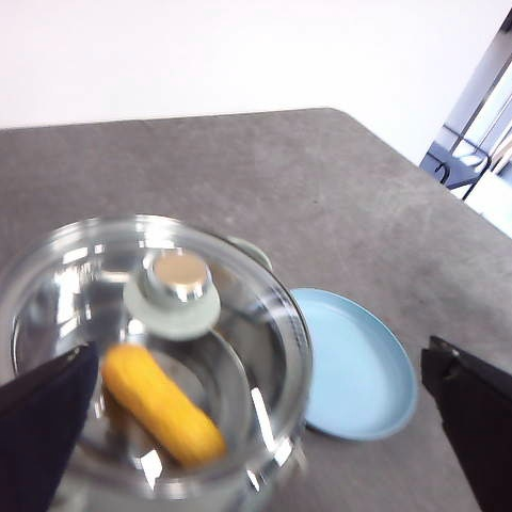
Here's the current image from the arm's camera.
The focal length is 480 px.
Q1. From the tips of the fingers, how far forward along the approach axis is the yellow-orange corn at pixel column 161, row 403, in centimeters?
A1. 20.0 cm.

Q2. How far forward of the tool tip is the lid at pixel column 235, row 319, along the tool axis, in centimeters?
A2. 30.1 cm.

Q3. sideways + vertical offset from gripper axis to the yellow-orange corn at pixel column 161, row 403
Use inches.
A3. 3.1 in to the left and 6.6 in down.

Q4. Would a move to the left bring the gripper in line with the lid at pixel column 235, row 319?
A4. Yes.

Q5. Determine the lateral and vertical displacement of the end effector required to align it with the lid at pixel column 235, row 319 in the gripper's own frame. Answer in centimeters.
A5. 2.7 cm to the left and 14.8 cm down.

